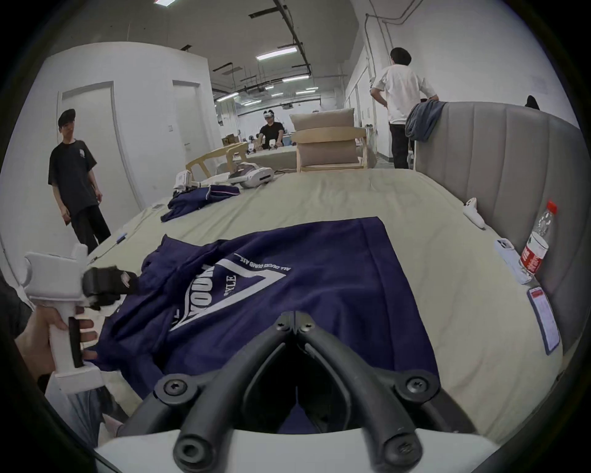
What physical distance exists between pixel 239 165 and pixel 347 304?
91.9 cm

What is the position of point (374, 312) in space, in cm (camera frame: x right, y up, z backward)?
(10.6, -10.1, -20.6)

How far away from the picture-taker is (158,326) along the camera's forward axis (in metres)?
0.200

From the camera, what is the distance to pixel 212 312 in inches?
9.31

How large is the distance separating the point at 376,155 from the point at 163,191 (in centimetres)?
449.9

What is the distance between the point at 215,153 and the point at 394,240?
1.850 m

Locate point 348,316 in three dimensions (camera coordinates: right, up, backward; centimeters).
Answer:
(6.9, -10.2, -20.5)

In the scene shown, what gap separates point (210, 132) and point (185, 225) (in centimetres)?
344.8

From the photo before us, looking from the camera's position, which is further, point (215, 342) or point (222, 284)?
point (222, 284)

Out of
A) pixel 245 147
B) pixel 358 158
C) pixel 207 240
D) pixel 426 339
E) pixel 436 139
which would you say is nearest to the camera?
pixel 426 339

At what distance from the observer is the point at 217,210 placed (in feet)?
2.081

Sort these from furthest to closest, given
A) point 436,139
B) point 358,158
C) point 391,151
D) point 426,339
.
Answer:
point 391,151
point 358,158
point 436,139
point 426,339

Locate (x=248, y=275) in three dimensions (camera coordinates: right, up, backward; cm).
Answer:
(-8.3, -6.8, -29.8)

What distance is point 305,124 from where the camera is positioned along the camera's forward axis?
0.971 m

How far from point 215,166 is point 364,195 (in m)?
3.641

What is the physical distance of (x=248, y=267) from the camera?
1.016 ft

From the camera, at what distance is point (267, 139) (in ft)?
9.570

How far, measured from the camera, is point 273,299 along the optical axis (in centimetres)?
24.7

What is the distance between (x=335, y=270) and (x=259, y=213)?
342 millimetres

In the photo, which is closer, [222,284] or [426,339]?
[426,339]

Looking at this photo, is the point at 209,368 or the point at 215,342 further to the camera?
the point at 215,342

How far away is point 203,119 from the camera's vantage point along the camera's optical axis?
2710 mm

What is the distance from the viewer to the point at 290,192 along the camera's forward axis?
674 mm
